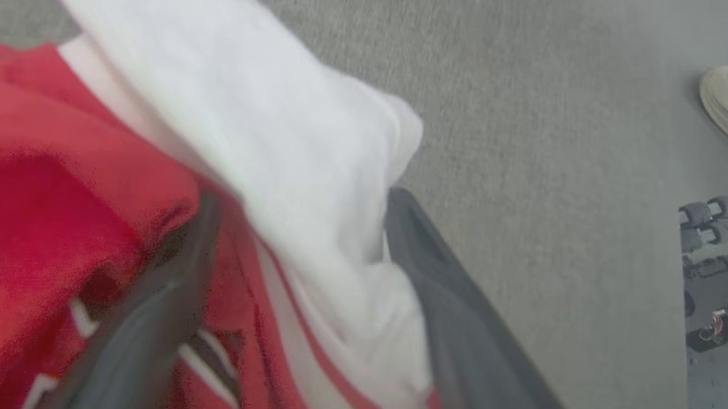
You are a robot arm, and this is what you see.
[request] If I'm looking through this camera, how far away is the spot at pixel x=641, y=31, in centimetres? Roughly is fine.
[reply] About 24 cm
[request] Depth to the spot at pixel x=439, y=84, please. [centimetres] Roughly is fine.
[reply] About 17 cm
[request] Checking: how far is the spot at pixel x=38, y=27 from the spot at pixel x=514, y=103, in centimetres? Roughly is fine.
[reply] About 18 cm
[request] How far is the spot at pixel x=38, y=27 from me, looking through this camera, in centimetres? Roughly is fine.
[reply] About 13 cm
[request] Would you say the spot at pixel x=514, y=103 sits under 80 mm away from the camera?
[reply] No
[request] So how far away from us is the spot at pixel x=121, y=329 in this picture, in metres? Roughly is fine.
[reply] About 0.07 m
